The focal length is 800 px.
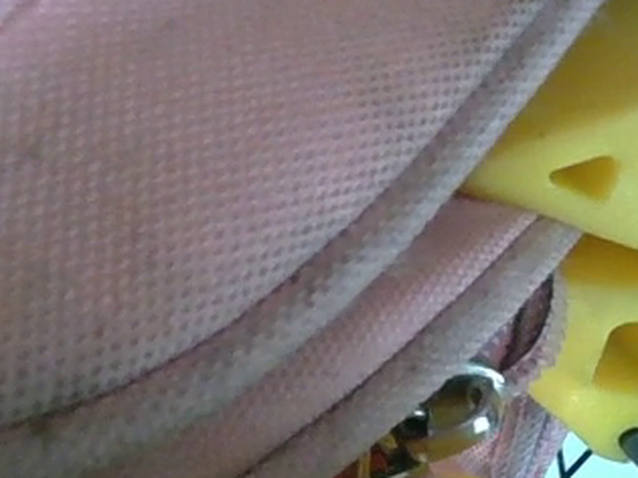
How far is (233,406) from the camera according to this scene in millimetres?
61

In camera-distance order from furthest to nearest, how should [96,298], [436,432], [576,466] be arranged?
[576,466] → [436,432] → [96,298]

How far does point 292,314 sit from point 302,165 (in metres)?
0.01

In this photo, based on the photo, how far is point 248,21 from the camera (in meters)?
0.07

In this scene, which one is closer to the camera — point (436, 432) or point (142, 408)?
point (142, 408)

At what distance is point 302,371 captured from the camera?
0.07 m

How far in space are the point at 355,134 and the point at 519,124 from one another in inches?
1.04

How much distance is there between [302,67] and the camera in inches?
2.52

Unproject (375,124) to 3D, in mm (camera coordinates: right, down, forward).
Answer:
(5, -9, 64)

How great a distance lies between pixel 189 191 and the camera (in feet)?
0.19

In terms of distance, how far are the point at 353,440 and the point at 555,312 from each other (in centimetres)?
3.2

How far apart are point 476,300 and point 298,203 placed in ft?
0.08

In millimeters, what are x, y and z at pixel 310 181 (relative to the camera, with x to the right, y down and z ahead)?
(-1, -4, 61)

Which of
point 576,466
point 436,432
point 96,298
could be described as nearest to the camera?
point 96,298

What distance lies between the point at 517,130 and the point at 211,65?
34 mm

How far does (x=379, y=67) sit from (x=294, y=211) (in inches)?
0.57

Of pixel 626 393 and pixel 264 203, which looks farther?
pixel 626 393

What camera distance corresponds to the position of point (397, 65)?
2.59 inches

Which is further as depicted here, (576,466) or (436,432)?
(576,466)

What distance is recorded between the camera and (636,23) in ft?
0.28

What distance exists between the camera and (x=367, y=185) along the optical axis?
63 mm

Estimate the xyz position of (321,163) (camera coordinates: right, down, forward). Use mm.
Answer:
(0, -6, 62)

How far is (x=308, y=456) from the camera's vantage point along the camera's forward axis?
0.07m
